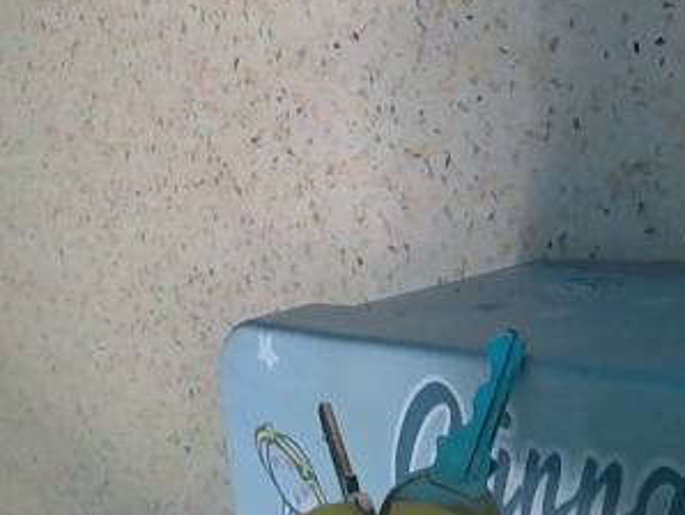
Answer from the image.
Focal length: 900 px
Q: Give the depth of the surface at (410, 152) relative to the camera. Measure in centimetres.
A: 22.6 centimeters
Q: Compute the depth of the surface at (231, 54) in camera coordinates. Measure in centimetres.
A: 28.5 centimeters
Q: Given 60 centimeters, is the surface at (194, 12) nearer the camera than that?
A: Yes
